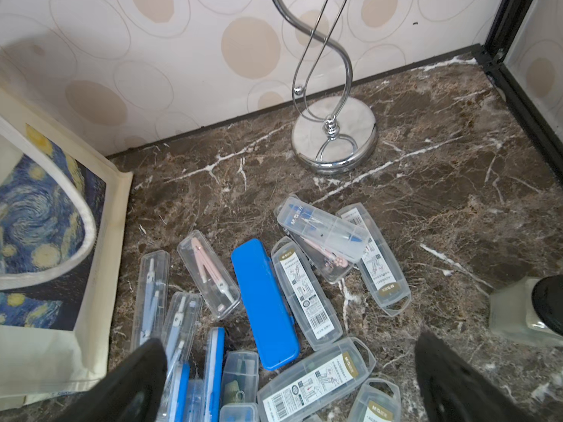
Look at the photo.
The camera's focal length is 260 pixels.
Prompt: Suppose the picture is mirrored left-to-right. Is the small packet near (151, 294) then to the left or right of the jar near (558, 310)?
A. left
B. right
Response: B

Prompt: If each half of the frame held a separate inventory, which half's inventory, right or left, would contain the jar near (558, 310)?
A. right
B. left
Response: A

